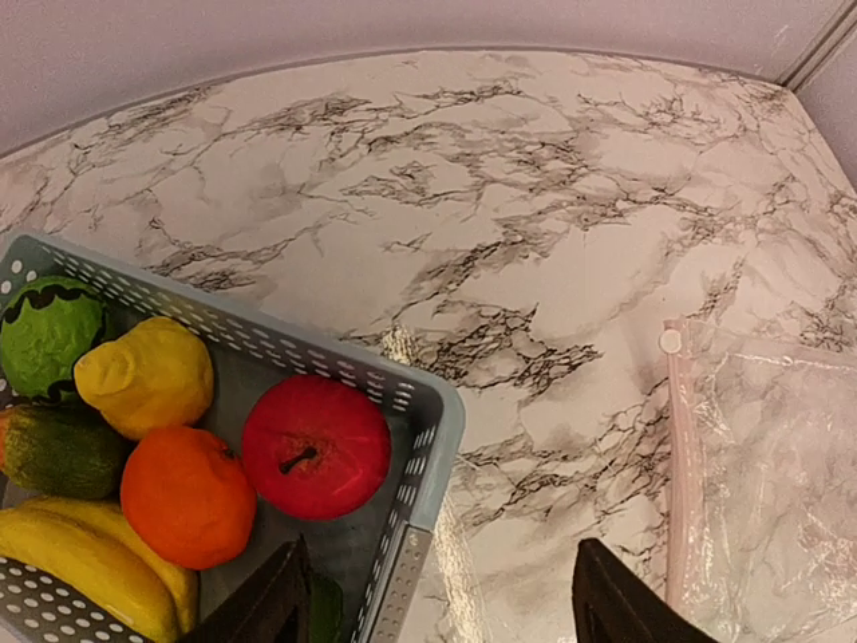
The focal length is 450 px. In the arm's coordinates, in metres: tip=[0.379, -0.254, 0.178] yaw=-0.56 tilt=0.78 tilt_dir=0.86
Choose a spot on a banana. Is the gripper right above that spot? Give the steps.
Banana: at (102, 516)
Where the gripper would land: (412, 529)
Offset right in the picture: about -0.173 m
Offset up in the picture: about -0.013 m, ignoring height (the point only appears above the landing spot because of the viewpoint)
Picture right, in the arm's axes = (cos(yaw), sin(yaw)) = (cos(-0.56), sin(-0.56)) = (0.847, -0.531)
Picture up, in the arm's axes = (-sin(yaw), cos(yaw)) = (0.531, 0.847)
Move = offset right * picture right + offset up * picture up = -0.173 * (0.847, -0.531) + (-0.013) * (0.531, 0.847) = (-0.153, 0.081) m
Target = tip + move = (0.379, -0.254) + (-0.153, 0.081) = (0.226, -0.173) m
Length of the move = sqrt((-0.153)^2 + 0.081^2) = 0.173 m
Lined up (within 0.02 m)? 0.173 >= 0.02, so no
